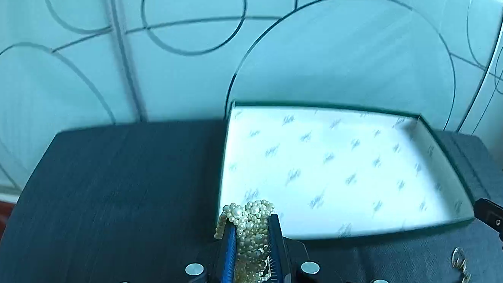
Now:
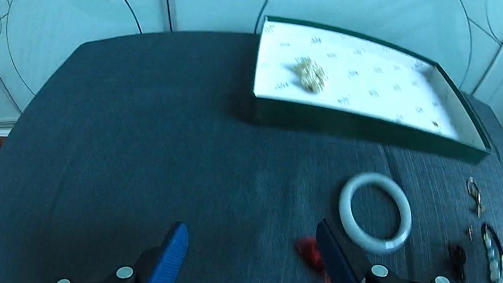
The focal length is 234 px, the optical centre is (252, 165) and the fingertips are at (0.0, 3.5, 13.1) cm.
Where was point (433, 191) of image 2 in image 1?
[411, 282]
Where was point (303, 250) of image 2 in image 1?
out of view
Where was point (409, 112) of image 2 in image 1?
[389, 193]
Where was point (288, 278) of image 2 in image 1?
out of view
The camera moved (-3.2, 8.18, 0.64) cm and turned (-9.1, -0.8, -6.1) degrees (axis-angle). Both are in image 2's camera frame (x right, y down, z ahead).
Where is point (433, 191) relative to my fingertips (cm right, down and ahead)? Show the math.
Same point in image 1: (411, 282)
Lens distortion: too large to triangulate
Depth ≈ 18.8 cm
Right of the camera ≈ 18.7 cm
Down from the camera ≈ 2.7 cm
Offset = (right, down, depth) - fingertips = (18.7, 2.7, 18.8) - (0.0, 3.5, 13.1) = (18.7, -0.8, 5.7) cm
Would the fingertips close on that exact spot? no
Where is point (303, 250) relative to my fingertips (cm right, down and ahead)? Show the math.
Same point in image 1: out of view, so can't triangulate
Depth ≈ 15.4 cm
Right of the camera ≈ 3.6 cm
Down from the camera ≈ 5.9 cm
Offset = (right, down, depth) - fingertips = (3.6, 5.9, 15.4) - (0.0, 3.5, 13.1) = (3.6, 2.4, 2.3) cm
Would the fingertips close on that exact spot? no
